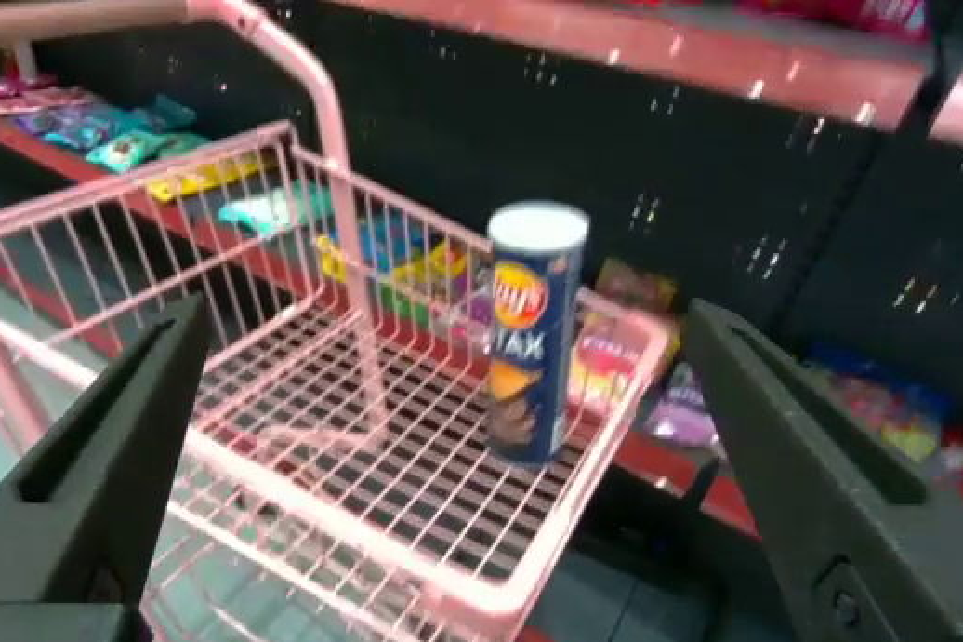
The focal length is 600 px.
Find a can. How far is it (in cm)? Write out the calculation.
Pixel: (532, 335)
Opposite edges: (491, 334), (571, 334)
Size in the image = 571 − 491 = 80 px
Physical size ≈ 5.9 cm
Distance = focal length × physical size ÷ size in the image = 600 × 5.9 ÷ 80 = 44.2 cm
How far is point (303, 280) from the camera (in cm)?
92.1
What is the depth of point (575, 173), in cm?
90.5
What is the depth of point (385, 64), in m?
0.989
